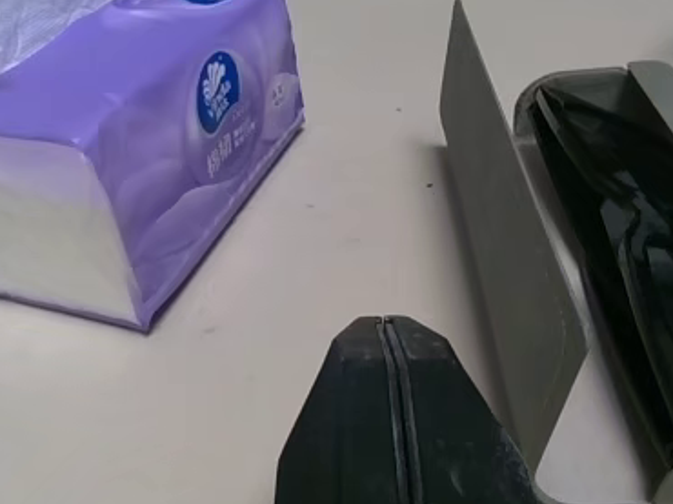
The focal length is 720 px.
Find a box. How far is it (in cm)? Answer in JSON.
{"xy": [70, 186], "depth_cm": 17.8}
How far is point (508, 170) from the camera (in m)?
0.157
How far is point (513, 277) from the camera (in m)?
0.152
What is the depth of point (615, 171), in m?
0.198
